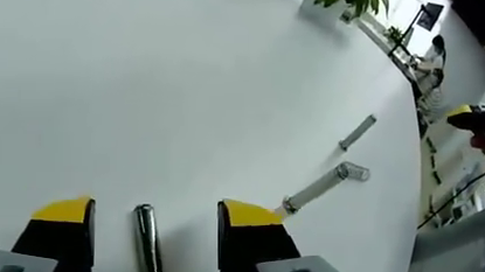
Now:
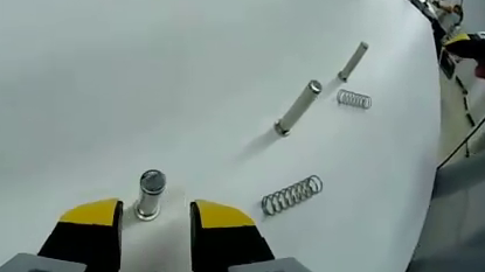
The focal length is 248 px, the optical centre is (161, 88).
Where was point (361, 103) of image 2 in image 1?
[359, 175]
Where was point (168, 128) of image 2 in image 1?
[170, 201]
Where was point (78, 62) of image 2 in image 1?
[63, 94]
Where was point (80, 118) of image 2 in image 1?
[59, 173]
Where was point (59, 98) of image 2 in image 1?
[33, 140]
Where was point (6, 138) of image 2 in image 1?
out of view
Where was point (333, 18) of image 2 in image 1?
[332, 78]
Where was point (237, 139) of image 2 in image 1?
hidden
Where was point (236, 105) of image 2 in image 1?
[245, 176]
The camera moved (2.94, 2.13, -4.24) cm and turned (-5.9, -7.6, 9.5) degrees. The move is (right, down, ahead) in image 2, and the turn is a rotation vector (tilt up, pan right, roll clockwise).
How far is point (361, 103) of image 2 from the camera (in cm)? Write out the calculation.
Match in image 1: (359, 175)
Lens distortion: too large to triangulate
Estimated depth ≈ 22.6 cm
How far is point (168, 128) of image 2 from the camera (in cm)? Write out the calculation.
Match in image 1: (170, 201)
Lens distortion: too large to triangulate
Estimated depth ≈ 19.0 cm
